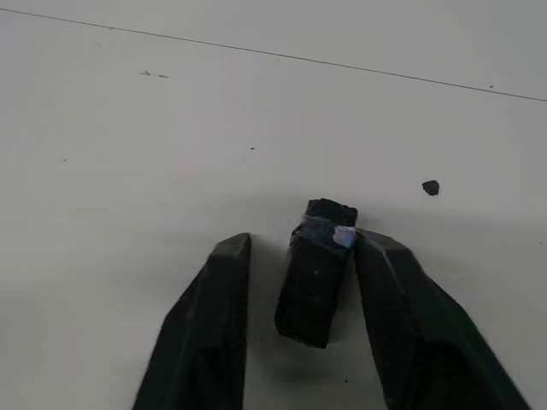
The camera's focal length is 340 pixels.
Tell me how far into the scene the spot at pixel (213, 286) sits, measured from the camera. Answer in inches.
~2.7 inches
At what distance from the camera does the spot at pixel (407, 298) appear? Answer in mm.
~65 millimeters
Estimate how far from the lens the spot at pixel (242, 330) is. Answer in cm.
~8.0 centimeters
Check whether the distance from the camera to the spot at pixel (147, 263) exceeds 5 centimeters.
yes
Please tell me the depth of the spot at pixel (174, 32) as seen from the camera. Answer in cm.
~14.7 centimeters
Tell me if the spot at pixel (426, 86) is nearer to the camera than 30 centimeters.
yes
